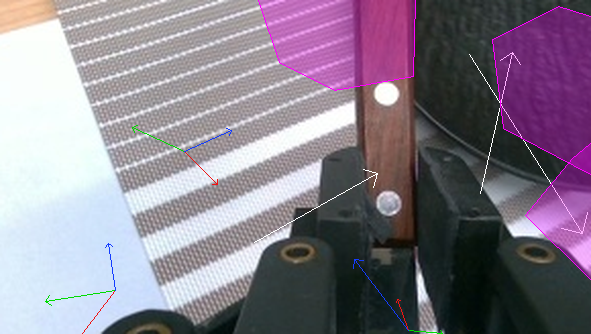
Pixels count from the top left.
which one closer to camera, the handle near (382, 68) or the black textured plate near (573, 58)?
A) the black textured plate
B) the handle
B
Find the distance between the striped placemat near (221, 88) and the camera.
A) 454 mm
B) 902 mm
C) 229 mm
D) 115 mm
C
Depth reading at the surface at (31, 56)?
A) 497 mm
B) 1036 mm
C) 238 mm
C
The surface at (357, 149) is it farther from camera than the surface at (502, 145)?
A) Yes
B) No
B
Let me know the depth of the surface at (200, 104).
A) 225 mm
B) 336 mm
A
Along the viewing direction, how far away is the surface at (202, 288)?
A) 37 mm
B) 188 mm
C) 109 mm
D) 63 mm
B
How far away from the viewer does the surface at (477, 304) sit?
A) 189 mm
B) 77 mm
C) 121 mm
B
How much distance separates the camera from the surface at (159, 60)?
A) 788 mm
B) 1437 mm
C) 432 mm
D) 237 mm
D
